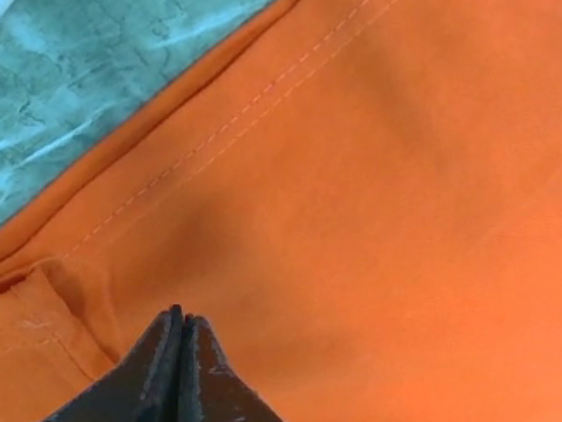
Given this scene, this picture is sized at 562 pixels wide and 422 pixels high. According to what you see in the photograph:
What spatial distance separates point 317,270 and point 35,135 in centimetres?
9.3

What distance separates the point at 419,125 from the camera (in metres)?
0.198

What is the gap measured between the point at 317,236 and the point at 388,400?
0.079 metres

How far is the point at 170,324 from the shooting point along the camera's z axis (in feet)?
0.440

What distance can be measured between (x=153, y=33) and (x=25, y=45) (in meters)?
0.030

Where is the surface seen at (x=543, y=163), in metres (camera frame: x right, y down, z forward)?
(0.081, -0.015, 0.221)

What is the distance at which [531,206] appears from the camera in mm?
228

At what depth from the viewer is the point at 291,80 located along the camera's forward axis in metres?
0.178

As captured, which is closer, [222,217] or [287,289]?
[222,217]

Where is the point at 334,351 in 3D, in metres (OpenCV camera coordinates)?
(0.017, 0.047, 0.226)

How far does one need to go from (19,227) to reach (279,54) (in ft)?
0.260

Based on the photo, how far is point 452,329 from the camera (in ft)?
0.768

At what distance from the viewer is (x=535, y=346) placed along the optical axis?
0.256m

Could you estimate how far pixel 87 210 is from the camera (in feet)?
0.560

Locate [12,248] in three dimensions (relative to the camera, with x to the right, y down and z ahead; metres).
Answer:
(-0.070, 0.010, 0.169)

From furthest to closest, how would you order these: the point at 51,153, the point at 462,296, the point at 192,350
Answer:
the point at 462,296
the point at 51,153
the point at 192,350

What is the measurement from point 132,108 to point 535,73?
0.382 ft

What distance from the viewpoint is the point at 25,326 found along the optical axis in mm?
176

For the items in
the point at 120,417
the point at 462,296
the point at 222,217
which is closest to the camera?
the point at 120,417

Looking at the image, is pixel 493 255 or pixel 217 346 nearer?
pixel 217 346

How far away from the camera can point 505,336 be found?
245mm

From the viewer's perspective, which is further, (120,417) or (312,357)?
(312,357)

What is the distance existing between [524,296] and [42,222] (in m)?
0.168
